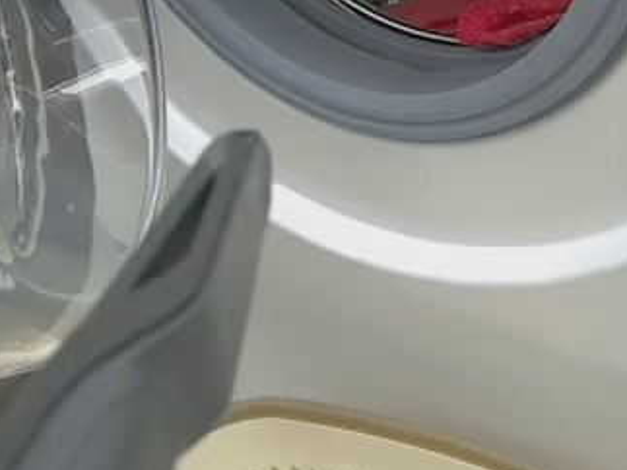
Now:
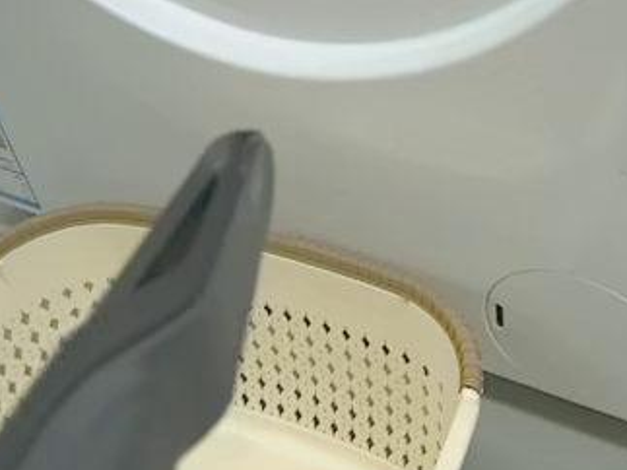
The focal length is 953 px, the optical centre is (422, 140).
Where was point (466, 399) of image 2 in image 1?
out of view
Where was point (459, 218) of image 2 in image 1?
[606, 408]
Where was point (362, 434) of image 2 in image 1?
out of view
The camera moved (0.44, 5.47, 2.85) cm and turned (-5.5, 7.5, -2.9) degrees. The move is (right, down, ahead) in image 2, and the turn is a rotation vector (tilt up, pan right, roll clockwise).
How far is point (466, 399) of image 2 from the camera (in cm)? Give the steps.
In image 1: out of view, so can't triangulate
Depth by eye ~ 40.7 cm
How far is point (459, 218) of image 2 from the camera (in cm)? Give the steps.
In image 1: (606, 408)
Lens distortion: small
Corrected for the turn = (606, 408) rotated by (5.5, -7.5, 2.9) degrees = (466, 314)
Shift in y = 314 - 218 = 96 px
Pixels from centre = 314 - 140 = 174 px
Depth = (focal length * move down - pixels from centre * move ahead) / shift = (953 * 5.47 - 174 * 2.85) / 96 = (5212.91 - 495.9) / 96 = 4717.01 / 96 = 49.1 cm
